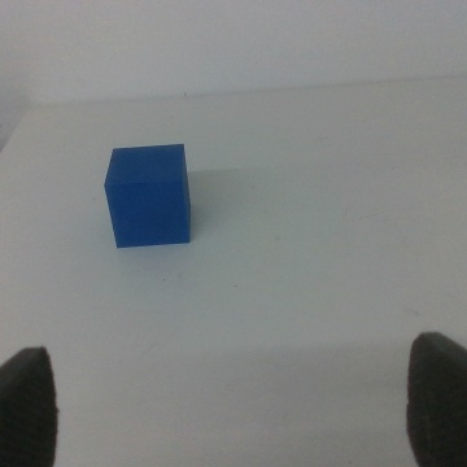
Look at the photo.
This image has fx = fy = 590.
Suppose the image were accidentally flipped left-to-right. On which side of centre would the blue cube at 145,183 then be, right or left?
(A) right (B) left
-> A
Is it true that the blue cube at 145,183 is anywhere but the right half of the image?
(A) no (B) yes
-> B
